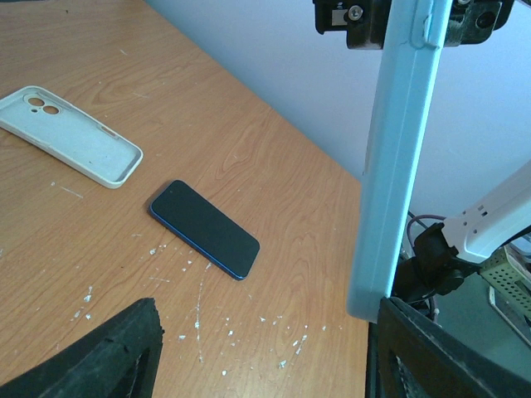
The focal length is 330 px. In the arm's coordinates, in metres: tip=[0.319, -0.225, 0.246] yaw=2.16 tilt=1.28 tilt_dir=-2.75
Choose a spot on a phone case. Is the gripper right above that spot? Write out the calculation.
Phone case: at (34, 114)
Going straight down, the gripper lands: below the picture
Offset right in the picture ≈ -0.170 m
Offset up in the picture ≈ 0.287 m
Picture right, in the arm's axes = (cos(yaw), sin(yaw)) = (cos(2.16), sin(2.16)) = (-0.556, 0.831)
Picture up, in the arm's axes = (-sin(yaw), cos(yaw)) = (-0.831, -0.556)
Move = offset right * picture right + offset up * picture up = -0.170 * (-0.556, 0.831) + 0.287 * (-0.831, -0.556) = (-0.144, -0.301) m
Target = tip + move = (0.319, -0.225) + (-0.144, -0.301) = (0.175, -0.526) m
Length of the move = sqrt((-0.144)^2 + (-0.301)^2) = 0.334 m
Lined up (within 0.02 m)? 0.334 >= 0.02, so no
